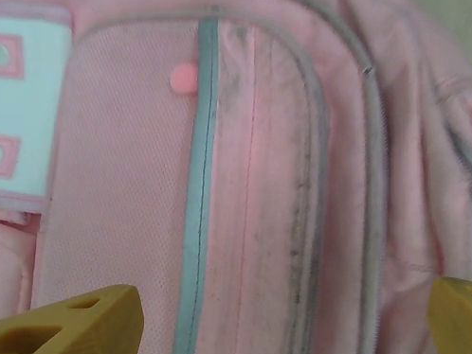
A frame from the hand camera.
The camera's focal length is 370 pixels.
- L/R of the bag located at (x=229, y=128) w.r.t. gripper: Left
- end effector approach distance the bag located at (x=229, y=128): 0.08m
